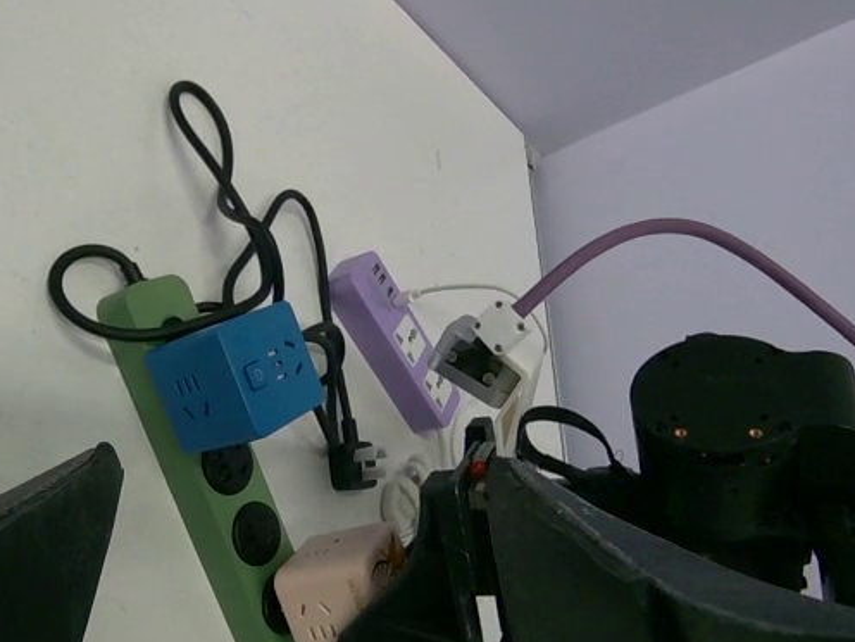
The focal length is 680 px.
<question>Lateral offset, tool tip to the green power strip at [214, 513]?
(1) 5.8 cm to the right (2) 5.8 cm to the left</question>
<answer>2</answer>
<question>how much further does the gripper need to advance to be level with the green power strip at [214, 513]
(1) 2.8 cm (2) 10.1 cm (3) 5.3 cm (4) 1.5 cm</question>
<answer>2</answer>
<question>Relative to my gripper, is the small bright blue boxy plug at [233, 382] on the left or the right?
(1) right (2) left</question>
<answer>2</answer>
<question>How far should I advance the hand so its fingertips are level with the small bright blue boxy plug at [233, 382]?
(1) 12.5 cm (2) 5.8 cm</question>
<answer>1</answer>
